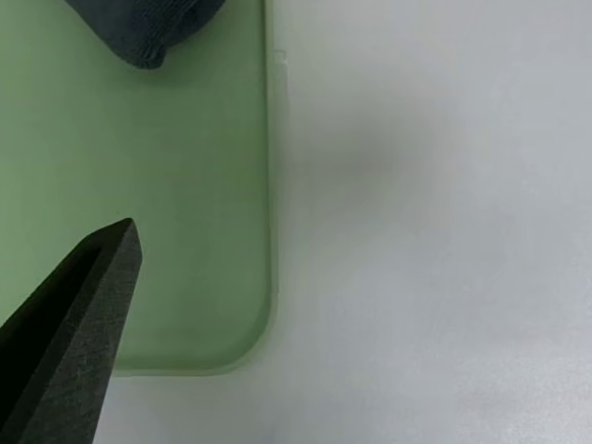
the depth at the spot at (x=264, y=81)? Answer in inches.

11.7 inches

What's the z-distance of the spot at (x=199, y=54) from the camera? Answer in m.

0.300 metres

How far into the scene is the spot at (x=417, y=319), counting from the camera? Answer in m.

0.286 metres

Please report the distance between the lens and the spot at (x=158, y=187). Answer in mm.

301 millimetres

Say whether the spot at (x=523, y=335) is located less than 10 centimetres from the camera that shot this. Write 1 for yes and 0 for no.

0

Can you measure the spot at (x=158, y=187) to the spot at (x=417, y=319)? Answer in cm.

13.0 centimetres

